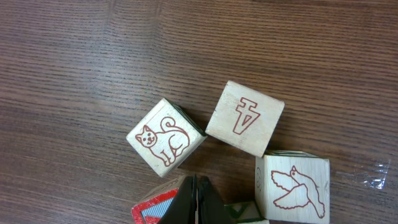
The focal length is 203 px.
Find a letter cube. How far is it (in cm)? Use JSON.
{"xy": [244, 118], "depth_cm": 9.9}
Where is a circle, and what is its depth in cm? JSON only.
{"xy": [258, 178], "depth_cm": 10.9}
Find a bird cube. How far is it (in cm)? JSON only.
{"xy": [292, 183], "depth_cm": 9.4}
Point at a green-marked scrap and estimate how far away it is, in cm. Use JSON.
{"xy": [239, 215], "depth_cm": 10.5}
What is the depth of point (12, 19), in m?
0.158
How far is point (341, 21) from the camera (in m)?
0.125
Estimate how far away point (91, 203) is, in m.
0.138
